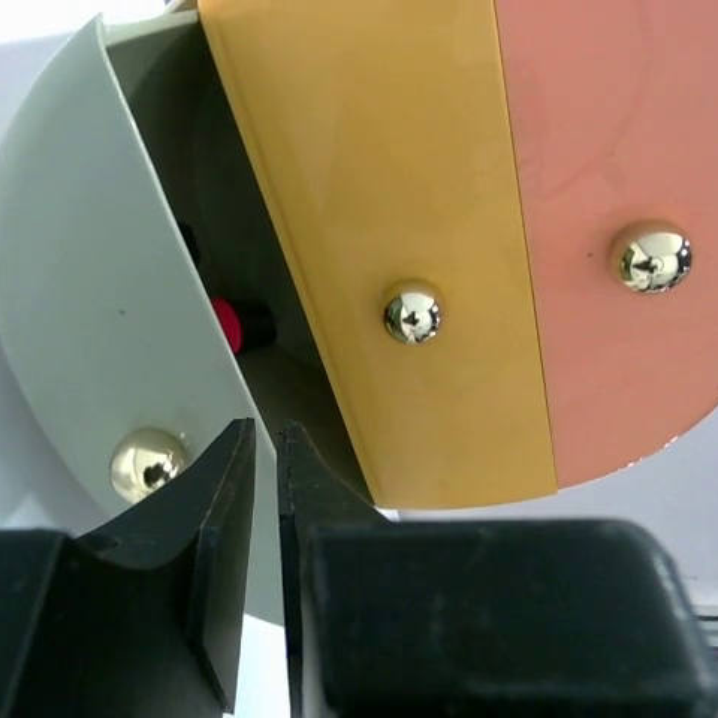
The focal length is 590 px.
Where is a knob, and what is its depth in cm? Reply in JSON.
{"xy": [652, 250], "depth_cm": 17.3}
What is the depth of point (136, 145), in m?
0.128
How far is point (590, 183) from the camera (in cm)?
17.6
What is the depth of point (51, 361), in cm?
16.7
